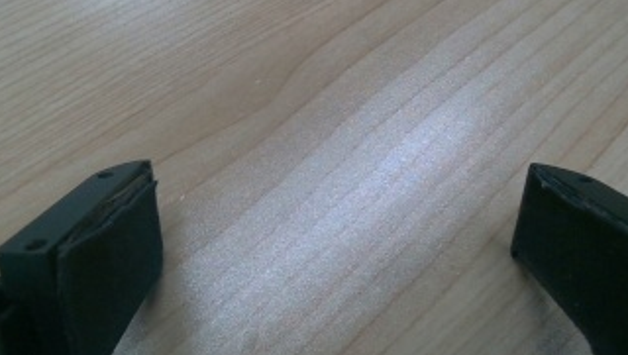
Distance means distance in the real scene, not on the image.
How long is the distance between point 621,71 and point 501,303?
85 millimetres

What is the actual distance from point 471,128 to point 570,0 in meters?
0.064

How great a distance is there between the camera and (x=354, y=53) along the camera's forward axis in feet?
0.428

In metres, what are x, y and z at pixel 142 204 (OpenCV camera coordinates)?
(-0.030, 0.005, 0.073)

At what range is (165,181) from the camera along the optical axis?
0.363 ft

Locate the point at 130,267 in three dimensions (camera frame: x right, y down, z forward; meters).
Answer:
(-0.030, 0.015, 0.070)

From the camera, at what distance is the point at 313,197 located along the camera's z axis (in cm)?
11.0

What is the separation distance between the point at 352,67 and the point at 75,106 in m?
0.080

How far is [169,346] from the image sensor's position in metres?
0.094

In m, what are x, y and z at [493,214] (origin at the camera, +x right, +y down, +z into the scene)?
(0.046, 0.010, 0.110)

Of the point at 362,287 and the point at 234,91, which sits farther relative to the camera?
the point at 234,91

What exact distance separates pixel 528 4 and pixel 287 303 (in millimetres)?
123

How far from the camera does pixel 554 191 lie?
64 millimetres

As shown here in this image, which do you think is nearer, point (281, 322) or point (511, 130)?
point (281, 322)

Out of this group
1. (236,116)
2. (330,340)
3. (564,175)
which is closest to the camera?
(564,175)

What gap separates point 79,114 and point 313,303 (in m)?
0.083

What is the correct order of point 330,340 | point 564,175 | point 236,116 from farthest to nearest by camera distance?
1. point 236,116
2. point 330,340
3. point 564,175

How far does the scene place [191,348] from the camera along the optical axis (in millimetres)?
94

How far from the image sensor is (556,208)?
0.064m

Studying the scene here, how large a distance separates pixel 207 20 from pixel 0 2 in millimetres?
65

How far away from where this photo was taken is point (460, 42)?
134 mm

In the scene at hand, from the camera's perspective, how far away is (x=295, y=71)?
0.416ft

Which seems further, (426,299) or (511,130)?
(511,130)
